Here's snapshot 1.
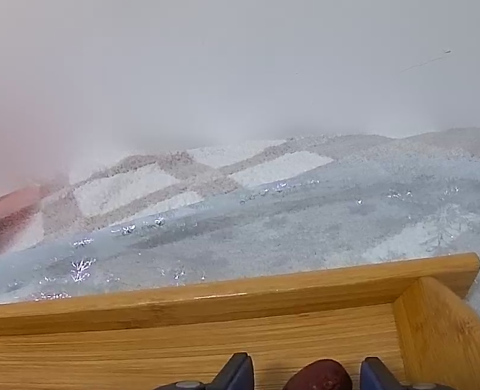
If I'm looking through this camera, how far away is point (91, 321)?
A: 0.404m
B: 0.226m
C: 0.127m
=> B
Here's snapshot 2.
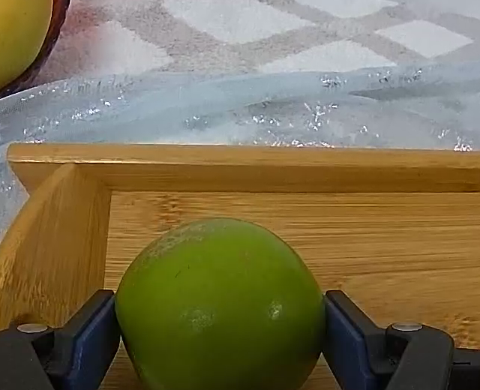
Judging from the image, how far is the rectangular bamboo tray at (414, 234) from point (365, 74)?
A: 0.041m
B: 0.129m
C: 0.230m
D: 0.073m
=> B
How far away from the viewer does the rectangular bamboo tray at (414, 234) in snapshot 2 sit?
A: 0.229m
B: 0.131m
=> A
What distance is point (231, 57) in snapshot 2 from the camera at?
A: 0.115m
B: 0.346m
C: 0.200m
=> B
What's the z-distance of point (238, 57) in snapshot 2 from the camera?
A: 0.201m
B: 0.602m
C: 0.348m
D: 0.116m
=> C
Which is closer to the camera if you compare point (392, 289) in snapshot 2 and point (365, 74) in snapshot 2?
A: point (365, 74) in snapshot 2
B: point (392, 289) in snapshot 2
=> B
